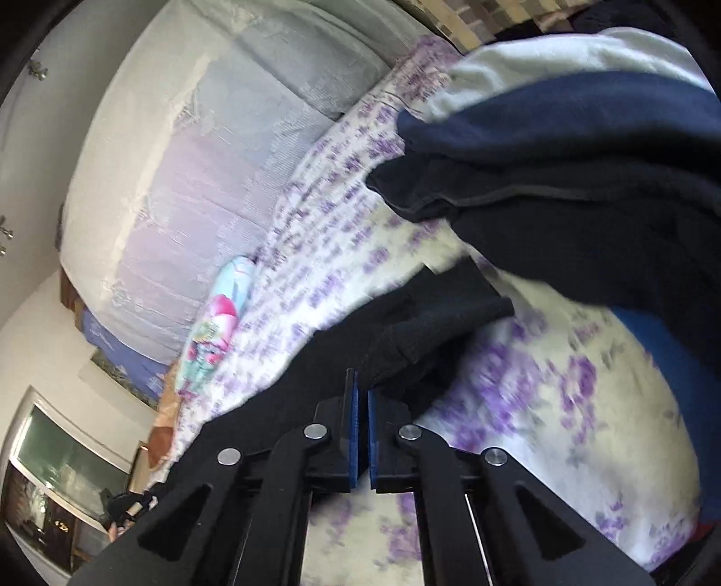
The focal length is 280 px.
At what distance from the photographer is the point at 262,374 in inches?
16.47

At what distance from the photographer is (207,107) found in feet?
2.07

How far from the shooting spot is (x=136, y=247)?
885 mm

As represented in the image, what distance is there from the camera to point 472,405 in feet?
0.41

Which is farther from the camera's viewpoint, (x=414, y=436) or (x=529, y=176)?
(x=529, y=176)

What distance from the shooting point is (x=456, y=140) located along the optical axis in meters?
0.14

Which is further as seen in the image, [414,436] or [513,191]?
[513,191]

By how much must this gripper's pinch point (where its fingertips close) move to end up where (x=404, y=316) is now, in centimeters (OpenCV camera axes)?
(2.8, -3.0, 6.3)

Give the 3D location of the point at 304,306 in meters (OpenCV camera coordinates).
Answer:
(-0.092, -0.002, 0.438)

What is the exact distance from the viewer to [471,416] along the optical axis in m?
0.12

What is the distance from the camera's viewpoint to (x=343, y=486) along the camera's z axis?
0.06m

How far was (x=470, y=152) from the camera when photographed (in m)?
0.13

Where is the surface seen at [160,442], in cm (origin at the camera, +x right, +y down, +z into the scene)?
(-77.8, 51.8, 76.5)

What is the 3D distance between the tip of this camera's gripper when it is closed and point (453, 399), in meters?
0.05

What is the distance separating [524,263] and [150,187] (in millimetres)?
1204

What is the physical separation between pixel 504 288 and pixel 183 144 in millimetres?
1069

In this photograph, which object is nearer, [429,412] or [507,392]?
[507,392]

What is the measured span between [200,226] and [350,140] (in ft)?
2.13

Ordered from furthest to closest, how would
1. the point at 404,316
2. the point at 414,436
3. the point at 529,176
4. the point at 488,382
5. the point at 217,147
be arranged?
1. the point at 217,147
2. the point at 404,316
3. the point at 488,382
4. the point at 529,176
5. the point at 414,436

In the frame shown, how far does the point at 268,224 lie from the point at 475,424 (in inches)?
37.95

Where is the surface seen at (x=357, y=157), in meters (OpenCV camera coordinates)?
(-0.013, -0.383, 0.636)

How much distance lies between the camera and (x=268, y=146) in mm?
726

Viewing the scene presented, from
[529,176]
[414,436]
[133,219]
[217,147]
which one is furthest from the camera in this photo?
[133,219]

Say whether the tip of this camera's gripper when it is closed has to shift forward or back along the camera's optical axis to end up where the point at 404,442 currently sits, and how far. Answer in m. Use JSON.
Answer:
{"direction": "back", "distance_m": 0.058}

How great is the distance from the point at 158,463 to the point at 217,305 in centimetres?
75.0

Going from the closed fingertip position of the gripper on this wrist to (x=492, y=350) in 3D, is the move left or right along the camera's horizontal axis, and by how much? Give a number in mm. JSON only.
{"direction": "right", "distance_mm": 67}

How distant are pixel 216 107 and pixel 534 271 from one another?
984 millimetres
